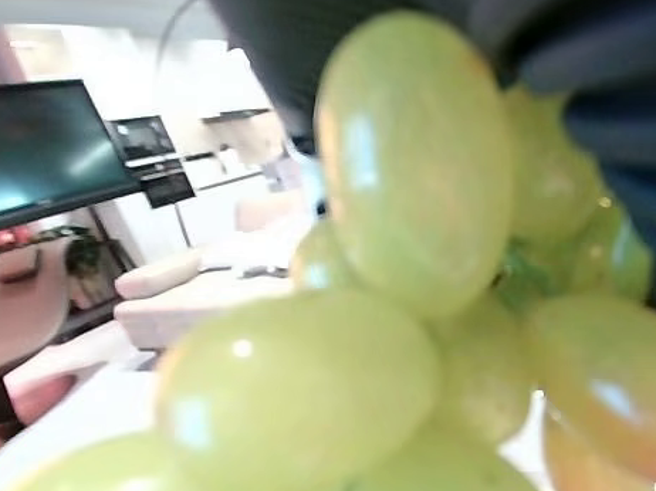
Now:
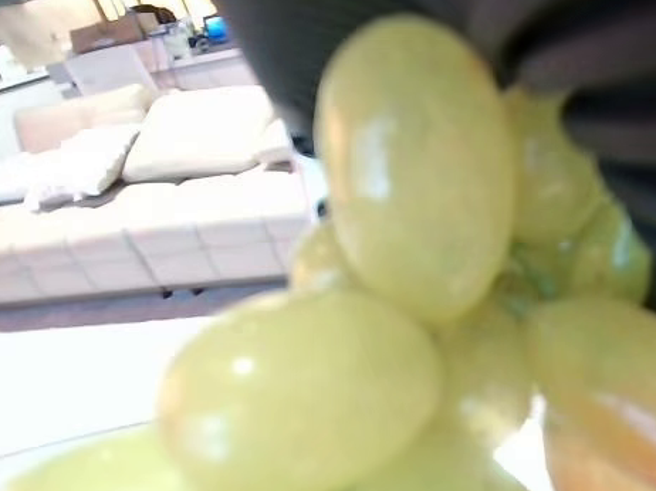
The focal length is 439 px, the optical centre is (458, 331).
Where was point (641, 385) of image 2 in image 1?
moved
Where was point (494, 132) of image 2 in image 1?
moved
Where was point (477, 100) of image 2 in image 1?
moved
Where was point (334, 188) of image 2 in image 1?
on the gripper
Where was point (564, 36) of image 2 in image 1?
on the gripper
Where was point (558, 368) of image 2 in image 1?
moved
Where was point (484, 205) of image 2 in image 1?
moved
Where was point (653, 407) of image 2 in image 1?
moved
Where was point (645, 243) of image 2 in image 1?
on the gripper
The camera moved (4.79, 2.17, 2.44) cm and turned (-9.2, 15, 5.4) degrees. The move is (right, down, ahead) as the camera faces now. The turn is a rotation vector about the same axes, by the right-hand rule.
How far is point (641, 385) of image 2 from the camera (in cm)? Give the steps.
Match in image 1: it moved, so can't triangulate
Depth ≈ 7.0 cm
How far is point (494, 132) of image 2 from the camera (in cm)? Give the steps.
Match in image 1: it moved, so can't triangulate
Depth ≈ 6.3 cm
